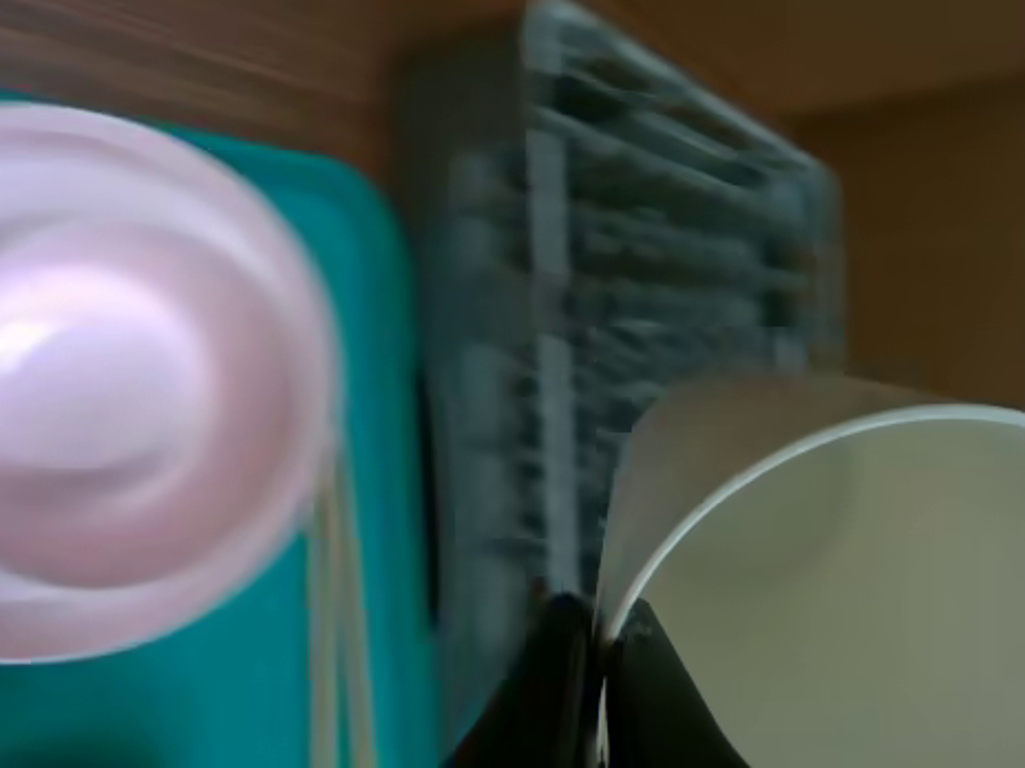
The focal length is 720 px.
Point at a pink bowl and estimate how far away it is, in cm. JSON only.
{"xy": [113, 347], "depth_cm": 25.2}
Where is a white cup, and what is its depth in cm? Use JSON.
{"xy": [922, 577], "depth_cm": 12.8}
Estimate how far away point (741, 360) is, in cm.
63.3
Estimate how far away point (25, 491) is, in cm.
23.0
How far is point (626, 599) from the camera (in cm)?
7.9
